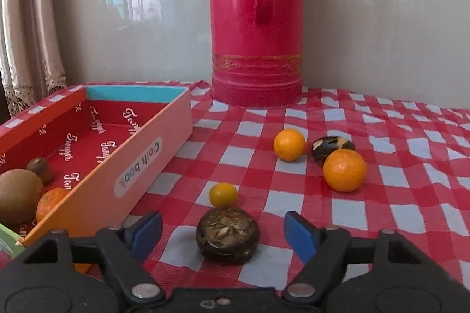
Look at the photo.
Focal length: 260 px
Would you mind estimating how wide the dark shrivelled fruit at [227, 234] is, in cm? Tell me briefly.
Close to 4.0 centimetres.
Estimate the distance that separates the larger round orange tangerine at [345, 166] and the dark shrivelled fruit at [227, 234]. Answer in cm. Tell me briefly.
I'd say 11.5 centimetres.
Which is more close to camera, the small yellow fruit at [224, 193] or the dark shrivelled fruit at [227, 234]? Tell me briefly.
That would be the dark shrivelled fruit.
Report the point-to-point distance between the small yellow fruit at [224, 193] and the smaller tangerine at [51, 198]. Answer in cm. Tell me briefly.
Approximately 13.4 centimetres.
